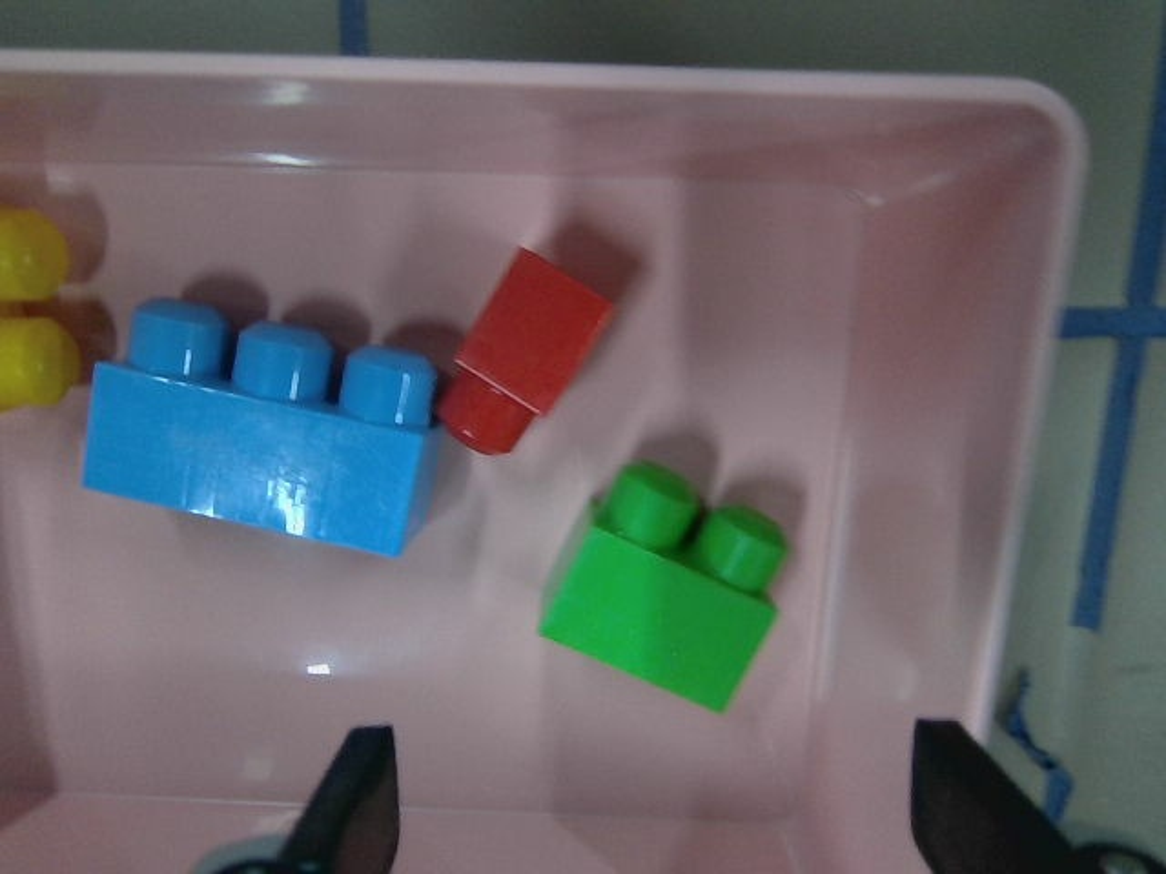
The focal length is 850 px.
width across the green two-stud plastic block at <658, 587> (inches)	2.5
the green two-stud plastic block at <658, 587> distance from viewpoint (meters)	0.246
